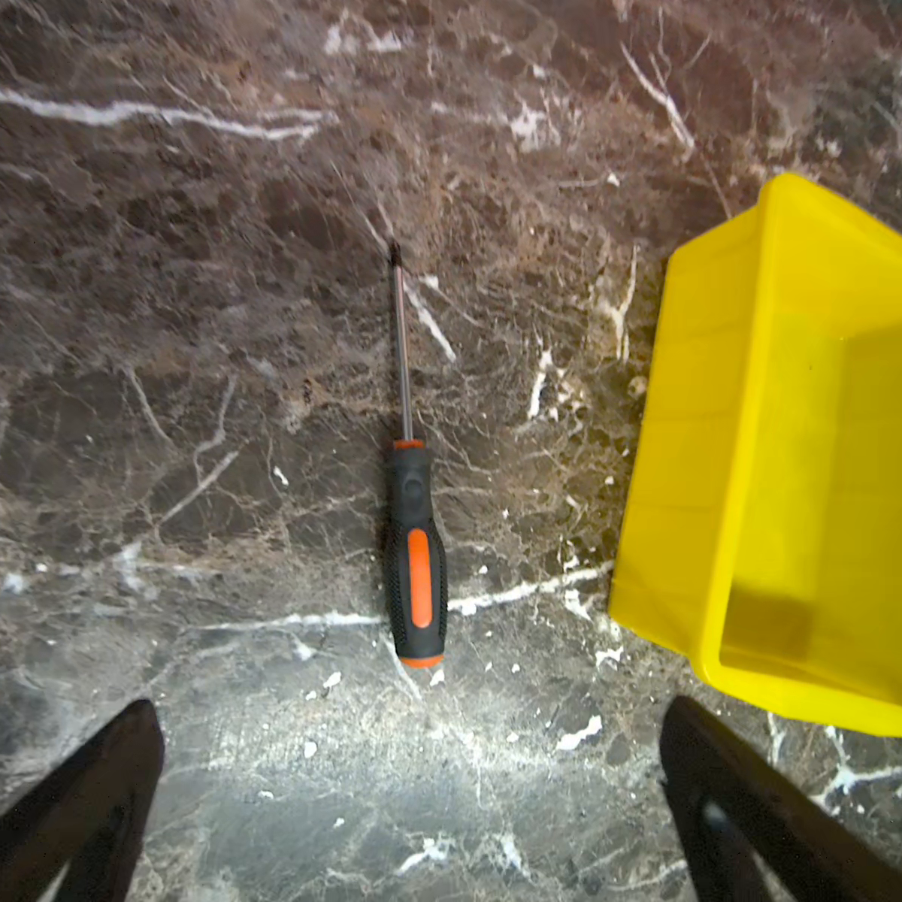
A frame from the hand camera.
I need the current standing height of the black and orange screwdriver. around 31 mm
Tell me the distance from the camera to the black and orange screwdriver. around 231 mm
